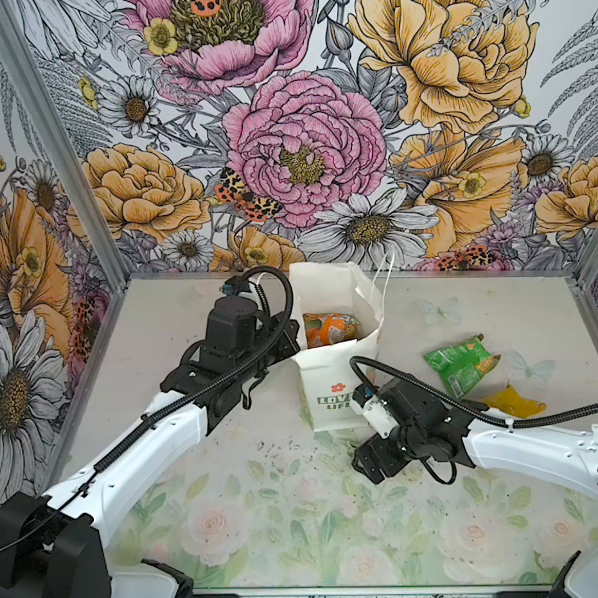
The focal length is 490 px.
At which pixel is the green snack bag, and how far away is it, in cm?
(465, 366), 100.4 cm
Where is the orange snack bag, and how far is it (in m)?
(320, 329), 0.962 m
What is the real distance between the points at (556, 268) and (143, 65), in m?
1.063
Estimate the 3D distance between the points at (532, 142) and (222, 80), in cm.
62.7
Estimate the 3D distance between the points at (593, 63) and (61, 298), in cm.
113.3
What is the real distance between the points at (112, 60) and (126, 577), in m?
0.839
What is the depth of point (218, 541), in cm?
84.0
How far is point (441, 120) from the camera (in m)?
0.968
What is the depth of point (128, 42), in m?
0.855
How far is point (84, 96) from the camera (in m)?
0.927
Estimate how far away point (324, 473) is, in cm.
91.9
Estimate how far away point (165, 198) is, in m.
1.102
